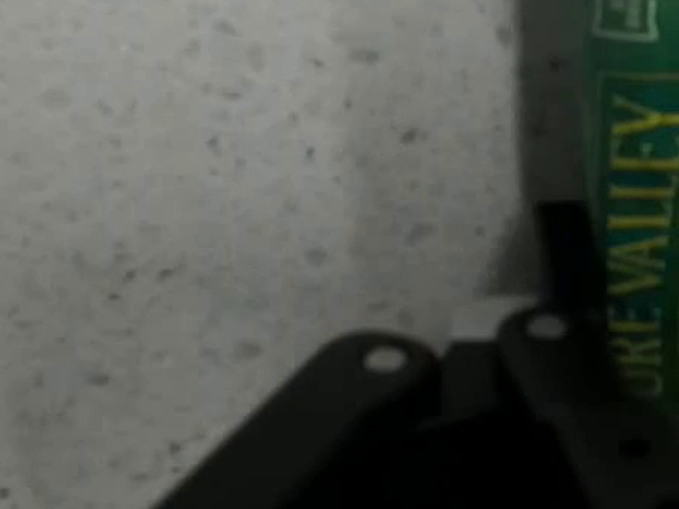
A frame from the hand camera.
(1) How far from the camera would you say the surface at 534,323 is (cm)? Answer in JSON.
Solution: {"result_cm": 12.8}
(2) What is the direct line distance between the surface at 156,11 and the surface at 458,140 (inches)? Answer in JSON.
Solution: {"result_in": 1.9}
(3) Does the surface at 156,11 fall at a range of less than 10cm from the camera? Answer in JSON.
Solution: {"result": false}
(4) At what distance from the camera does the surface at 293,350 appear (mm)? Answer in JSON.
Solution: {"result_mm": 184}
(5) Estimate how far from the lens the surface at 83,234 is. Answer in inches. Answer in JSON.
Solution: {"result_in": 7.0}
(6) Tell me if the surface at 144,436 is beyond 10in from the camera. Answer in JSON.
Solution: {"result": false}
